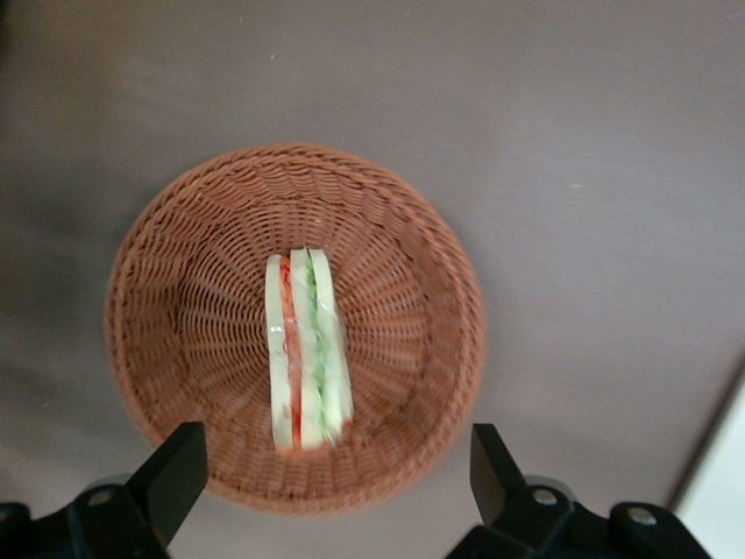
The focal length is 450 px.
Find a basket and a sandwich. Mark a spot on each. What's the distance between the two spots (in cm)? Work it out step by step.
Basket: at (174, 337), depth ≈ 38.8 cm
Sandwich: at (305, 351), depth ≈ 30.3 cm
Offset across the image ≈ 12.7 cm
Depth offset = 38.8 - 30.3 = 8.5 cm
Total distance = √(offset across the image² + depth offset²) = √(12.7² + 8.5²) = 15.3 cm
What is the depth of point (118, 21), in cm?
36.2
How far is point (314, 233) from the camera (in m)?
0.366
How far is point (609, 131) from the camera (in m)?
0.357
